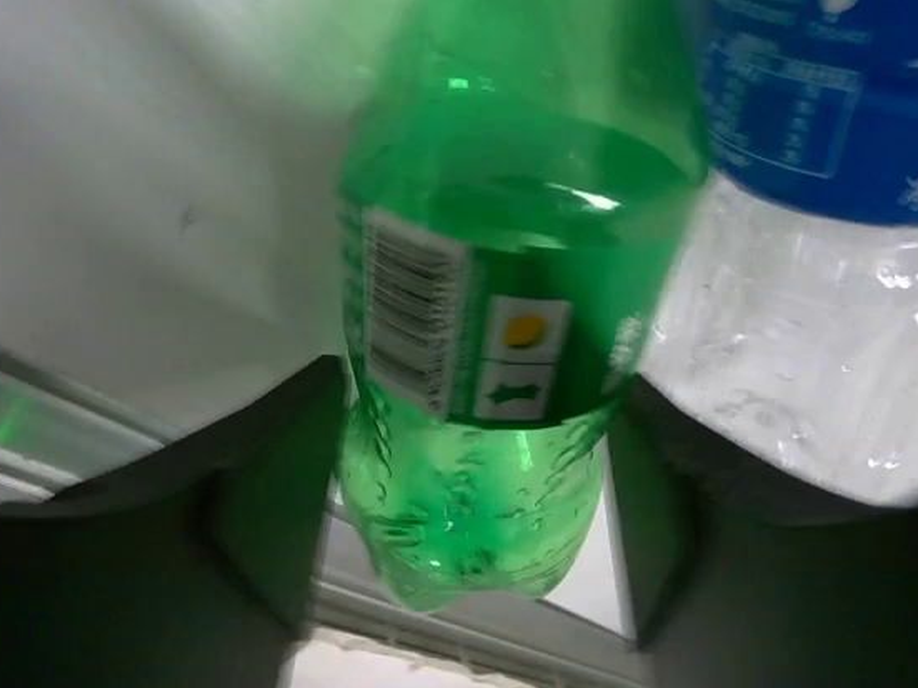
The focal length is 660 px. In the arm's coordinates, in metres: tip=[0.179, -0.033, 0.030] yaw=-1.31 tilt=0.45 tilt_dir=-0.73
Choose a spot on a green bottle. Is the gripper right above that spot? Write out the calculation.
Green bottle: at (525, 170)
Spot straight below the gripper: (472, 371)
Gap right in the picture ≈ 0.004 m
Gap up in the picture ≈ 0.058 m
Picture right, in the arm's axes = (cos(yaw), sin(yaw)) = (cos(-1.31), sin(-1.31)) = (0.258, -0.966)
Picture up, in the arm's axes = (-sin(yaw), cos(yaw)) = (0.966, 0.258)
Move = gap right × picture right + gap up × picture up = 0.004 × (0.258, -0.966) + 0.058 × (0.966, 0.258) = (0.057, 0.011) m
New position = tip + move = (0.179, -0.033) + (0.057, 0.011) = (0.236, -0.022) m
Distance to move = √(0.057² + 0.011²) = 0.058 m
Lined up (within 0.02 m)? 0.058 ≥ 0.02, so no
